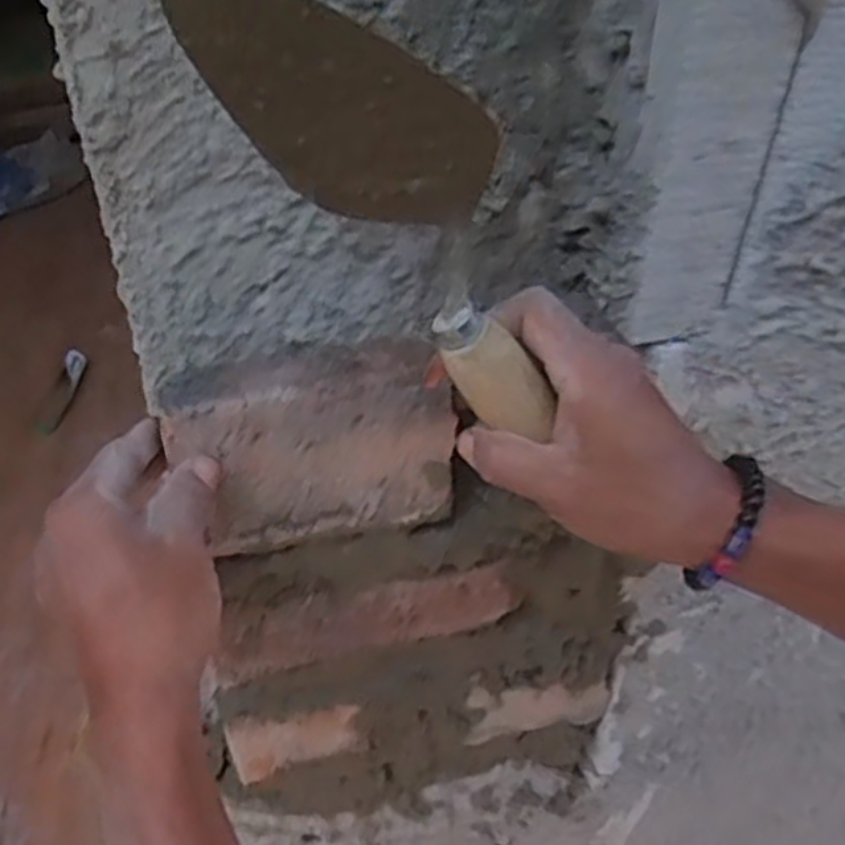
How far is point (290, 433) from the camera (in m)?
0.43
